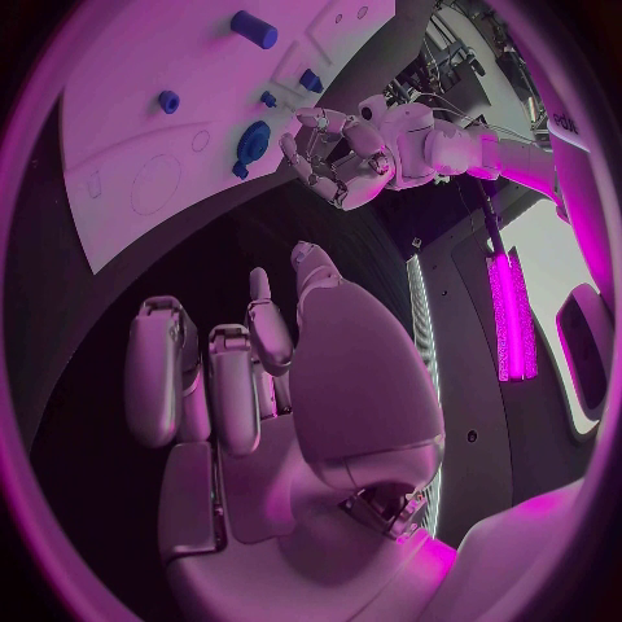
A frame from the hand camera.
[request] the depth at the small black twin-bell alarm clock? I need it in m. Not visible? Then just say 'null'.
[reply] null
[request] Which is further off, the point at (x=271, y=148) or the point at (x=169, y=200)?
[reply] the point at (x=271, y=148)
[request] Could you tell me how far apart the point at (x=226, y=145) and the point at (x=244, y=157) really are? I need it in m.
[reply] 0.034 m
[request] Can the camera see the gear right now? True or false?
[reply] true
